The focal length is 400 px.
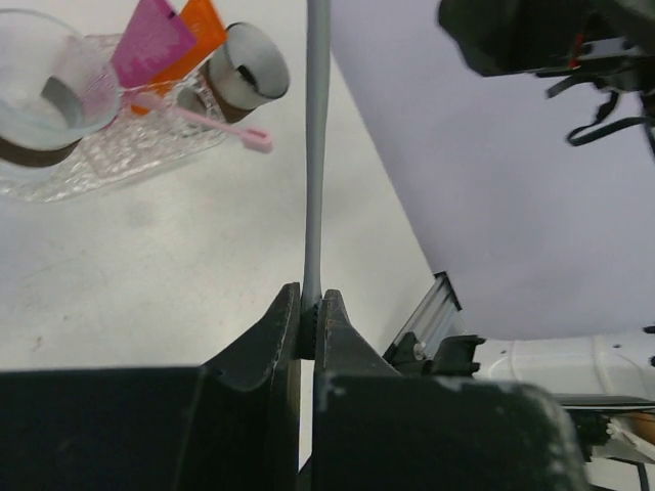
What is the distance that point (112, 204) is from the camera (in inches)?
14.71

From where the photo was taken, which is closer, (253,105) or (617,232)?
(253,105)

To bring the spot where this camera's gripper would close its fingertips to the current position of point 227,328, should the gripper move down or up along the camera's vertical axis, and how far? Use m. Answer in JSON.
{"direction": "down", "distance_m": 0.067}

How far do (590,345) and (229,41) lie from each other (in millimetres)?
512

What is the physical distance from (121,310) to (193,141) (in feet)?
0.682

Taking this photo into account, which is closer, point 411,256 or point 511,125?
point 511,125

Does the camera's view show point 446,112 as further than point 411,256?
No

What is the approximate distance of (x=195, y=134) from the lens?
44.0cm

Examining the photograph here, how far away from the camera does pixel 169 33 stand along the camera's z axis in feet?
0.946

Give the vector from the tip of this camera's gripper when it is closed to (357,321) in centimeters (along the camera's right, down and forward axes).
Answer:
(5.3, 9.0, 45.1)

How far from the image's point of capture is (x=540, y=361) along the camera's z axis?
0.471 metres

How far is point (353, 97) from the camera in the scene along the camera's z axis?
2.609 feet

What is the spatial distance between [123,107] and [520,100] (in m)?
0.592

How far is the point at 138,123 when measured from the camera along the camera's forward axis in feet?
1.327

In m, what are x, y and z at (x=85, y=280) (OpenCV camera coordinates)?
(-0.204, 0.026, 0.340)

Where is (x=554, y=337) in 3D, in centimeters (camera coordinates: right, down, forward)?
(44.8, 17.0, 78.1)

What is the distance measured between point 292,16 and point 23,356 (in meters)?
0.633

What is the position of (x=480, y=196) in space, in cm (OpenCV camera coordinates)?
(29.0, -9.9, 74.9)

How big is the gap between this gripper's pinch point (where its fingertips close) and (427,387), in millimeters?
118

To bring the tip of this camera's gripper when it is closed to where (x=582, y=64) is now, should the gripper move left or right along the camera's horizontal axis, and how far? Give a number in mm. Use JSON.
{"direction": "right", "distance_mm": 161}

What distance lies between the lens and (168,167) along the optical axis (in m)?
0.428

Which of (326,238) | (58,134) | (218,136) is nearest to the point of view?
(58,134)

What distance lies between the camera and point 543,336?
790 mm

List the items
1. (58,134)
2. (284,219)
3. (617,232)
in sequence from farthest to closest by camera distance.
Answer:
(617,232), (284,219), (58,134)

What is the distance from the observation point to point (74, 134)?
10.15 inches

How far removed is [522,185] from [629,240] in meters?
0.190

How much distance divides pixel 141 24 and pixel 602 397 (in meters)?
0.568
